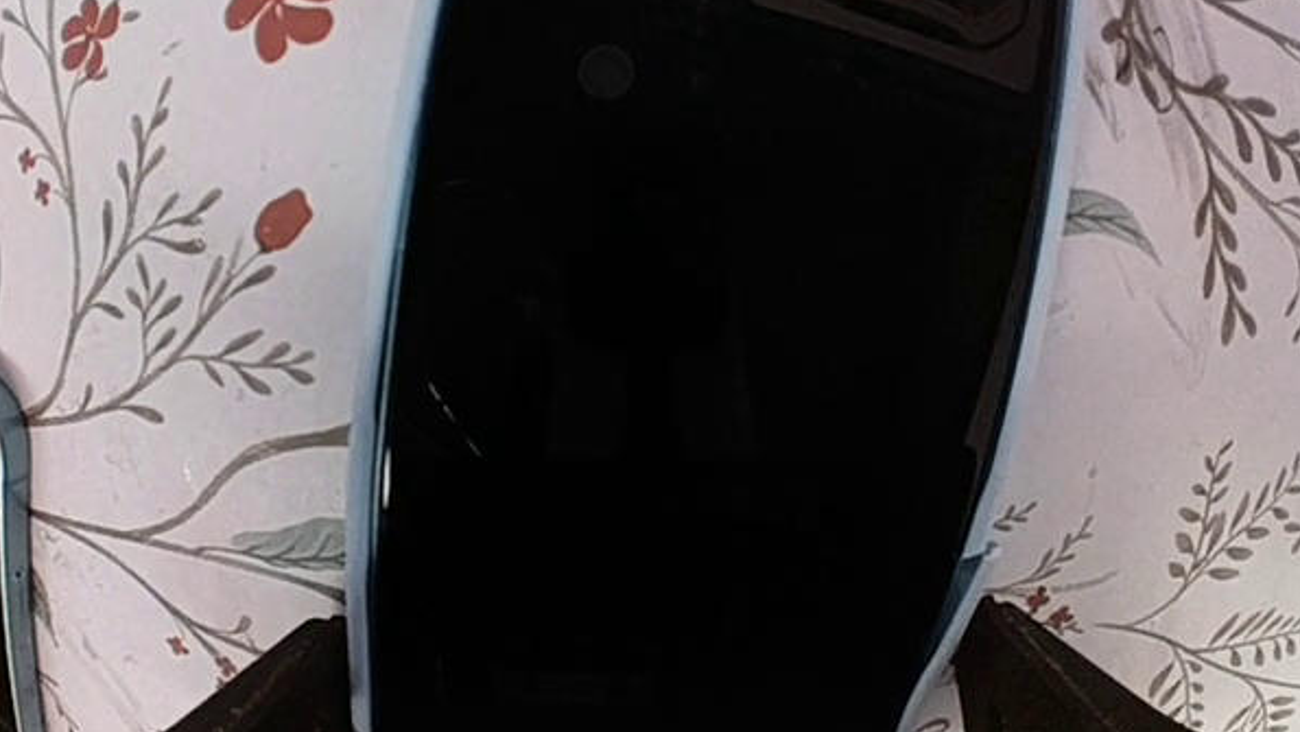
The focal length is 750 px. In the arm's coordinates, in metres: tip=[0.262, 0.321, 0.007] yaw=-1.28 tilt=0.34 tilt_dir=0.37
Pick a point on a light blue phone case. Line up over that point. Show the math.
Light blue phone case: at (370, 473)
Where the gripper would land: (657, 663)
Gap right in the image ≈ -0.036 m
Gap up in the image ≈ 0.029 m
Image right, in the arm's axes = (cos(yaw), sin(yaw)) = (cos(-1.28), sin(-1.28)) = (0.287, -0.958)
Image up, in the arm's axes = (-sin(yaw), cos(yaw)) = (0.958, 0.287)
Move = gap right × image right + gap up × image up = -0.036 × (0.287, -0.958) + 0.029 × (0.958, 0.287) = (0.017, 0.043) m
Target = tip + move = (0.262, 0.321) + (0.017, 0.043) = (0.279, 0.364) m
Distance to move = √(0.017² + 0.043²) = 0.046 m
Lined up to begin with (within 0.02 m)? 0.046 ≥ 0.02, so no
